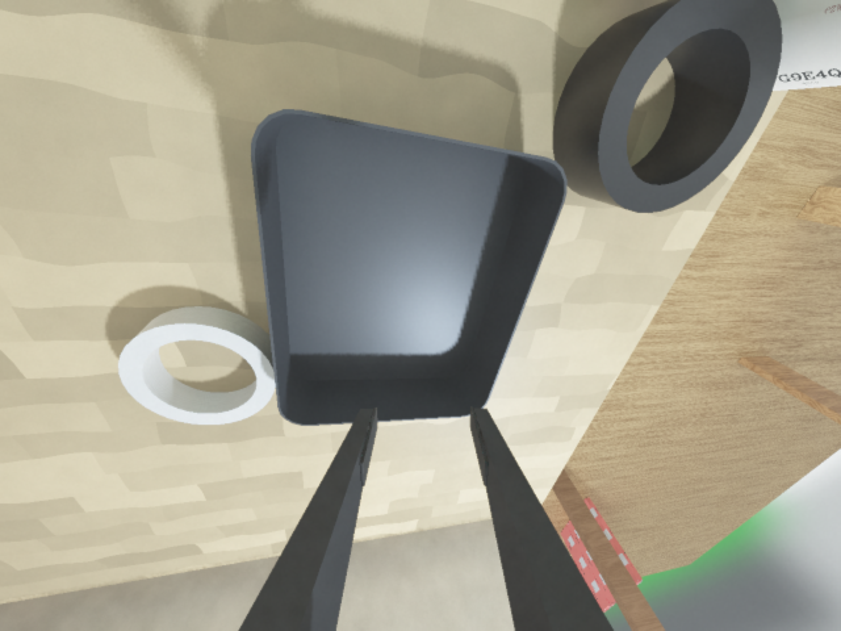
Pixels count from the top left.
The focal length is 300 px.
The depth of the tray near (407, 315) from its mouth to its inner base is 5.1 centimetres.
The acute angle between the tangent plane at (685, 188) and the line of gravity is 90 degrees.
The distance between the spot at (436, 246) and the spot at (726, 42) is 19.9 centimetres.
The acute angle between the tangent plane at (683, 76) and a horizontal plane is 90 degrees.
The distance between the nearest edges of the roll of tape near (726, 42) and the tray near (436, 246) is 2.3 centimetres.
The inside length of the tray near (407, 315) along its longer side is 21.0 centimetres.
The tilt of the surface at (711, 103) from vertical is 0 degrees.
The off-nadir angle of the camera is 34 degrees.
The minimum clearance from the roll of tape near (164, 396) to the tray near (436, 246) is 0.7 centimetres.
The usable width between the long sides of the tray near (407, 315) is 17.1 centimetres.
